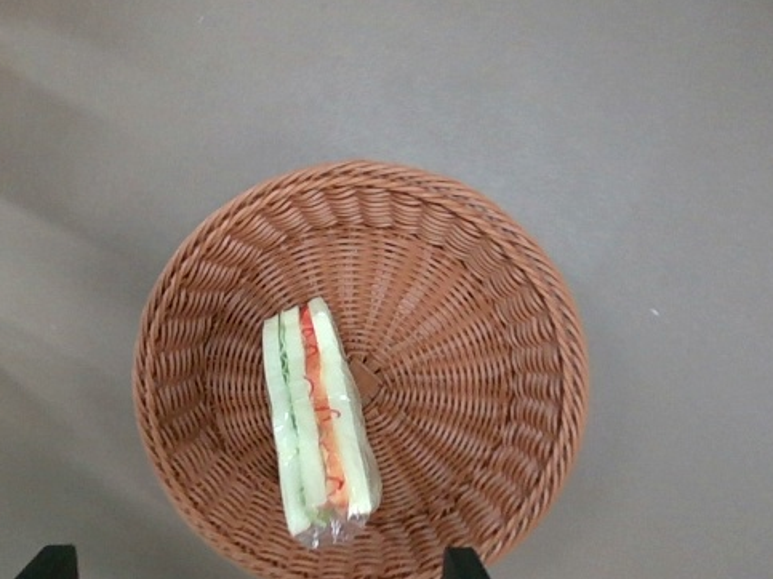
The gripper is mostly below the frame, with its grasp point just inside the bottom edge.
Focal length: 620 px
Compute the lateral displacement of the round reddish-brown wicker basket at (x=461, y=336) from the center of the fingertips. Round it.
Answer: 5 inches to the right
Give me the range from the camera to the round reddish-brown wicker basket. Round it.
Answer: about 17 inches
